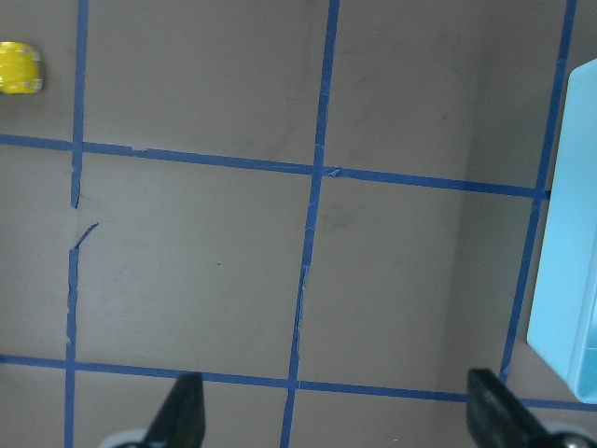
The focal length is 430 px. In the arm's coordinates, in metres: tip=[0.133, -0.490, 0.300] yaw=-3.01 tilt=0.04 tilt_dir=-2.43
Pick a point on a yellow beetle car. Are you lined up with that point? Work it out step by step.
Yellow beetle car: pixel (20, 58)
Spot straight below the gripper: (304, 252)
Gap right in the picture ≈ -0.268 m
Gap up in the picture ≈ 0.200 m
Picture right, in the arm's axes = (cos(yaw), sin(yaw)) = (cos(-3.01), sin(-3.01)) = (-0.991, -0.131)
Picture up, in the arm's axes = (-sin(yaw), cos(yaw)) = (0.131, -0.991)
Move = gap right · picture right + gap up · picture up = -0.268 · (-0.991, -0.131) + 0.200 · (0.131, -0.991) = (0.292, -0.163) m
Target = tip + move = (0.133, -0.490) + (0.292, -0.163) = (0.425, -0.653) m
Length of the move = √(0.292² + (-0.163)²) = 0.334 m
Lined up (within 0.02 m)? 0.334 ≥ 0.02, so no
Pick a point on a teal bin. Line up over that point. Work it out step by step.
Teal bin: pixel (562, 327)
Spot straight below the gripper: (304, 252)
Gap right in the picture ≈ 0.248 m
Gap up in the picture ≈ -0.071 m
Picture right, in the arm's axes = (cos(yaw), sin(yaw)) = (cos(-3.01), sin(-3.01)) = (-0.991, -0.131)
Picture up, in the arm's axes = (-sin(yaw), cos(yaw)) = (0.131, -0.991)
Move = gap right · picture right + gap up · picture up = 0.248 · (-0.991, -0.131) + (-0.071) · (0.131, -0.991) = (-0.255, 0.038) m
Target = tip + move = (0.133, -0.490) + (-0.255, 0.038) = (-0.122, -0.452) m
Length of the move = √((-0.255)² + 0.038²) = 0.258 m
Lined up already (within 0.02 m)? 0.258 ≥ 0.02, so no
